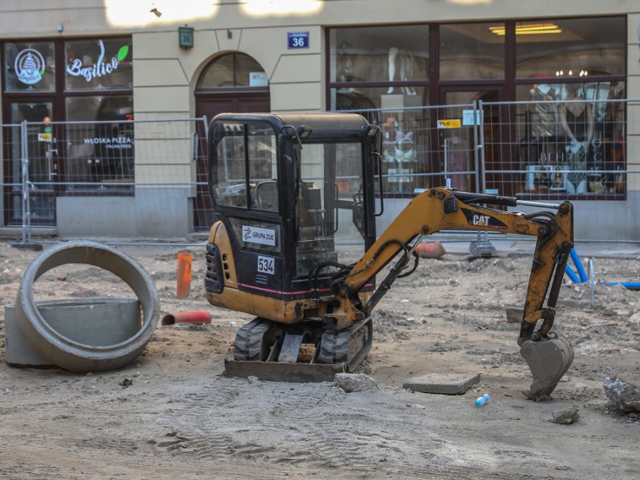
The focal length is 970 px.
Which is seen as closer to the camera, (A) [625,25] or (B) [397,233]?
(B) [397,233]

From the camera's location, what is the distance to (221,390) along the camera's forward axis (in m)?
7.77

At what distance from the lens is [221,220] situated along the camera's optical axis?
8579 mm

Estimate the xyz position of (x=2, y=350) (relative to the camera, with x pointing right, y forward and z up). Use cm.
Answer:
(-311, 954, -108)

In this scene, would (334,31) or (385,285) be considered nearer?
(385,285)

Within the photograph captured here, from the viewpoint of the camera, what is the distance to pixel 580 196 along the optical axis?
49.8ft

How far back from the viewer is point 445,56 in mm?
16136

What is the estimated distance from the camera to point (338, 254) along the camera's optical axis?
849 centimetres

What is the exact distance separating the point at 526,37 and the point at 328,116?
839 centimetres

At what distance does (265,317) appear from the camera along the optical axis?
8.25 meters

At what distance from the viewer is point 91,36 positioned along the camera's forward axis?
17.6m

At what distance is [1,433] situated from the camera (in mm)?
6690

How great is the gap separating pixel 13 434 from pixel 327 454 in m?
2.21

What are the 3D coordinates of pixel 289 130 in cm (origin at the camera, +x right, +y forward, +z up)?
(-25, 783, 88)

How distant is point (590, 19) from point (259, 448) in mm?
11442

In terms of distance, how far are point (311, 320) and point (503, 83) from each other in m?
8.76

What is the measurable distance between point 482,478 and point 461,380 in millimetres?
2228

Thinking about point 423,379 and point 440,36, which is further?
point 440,36

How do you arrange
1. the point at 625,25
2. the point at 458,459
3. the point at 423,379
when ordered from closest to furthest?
the point at 458,459 → the point at 423,379 → the point at 625,25

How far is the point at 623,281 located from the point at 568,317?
1693 millimetres

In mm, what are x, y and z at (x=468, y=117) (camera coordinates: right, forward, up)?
(2380, 15500, 1954)

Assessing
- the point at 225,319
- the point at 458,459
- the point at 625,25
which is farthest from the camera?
the point at 625,25

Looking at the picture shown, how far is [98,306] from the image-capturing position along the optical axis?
8.93 m
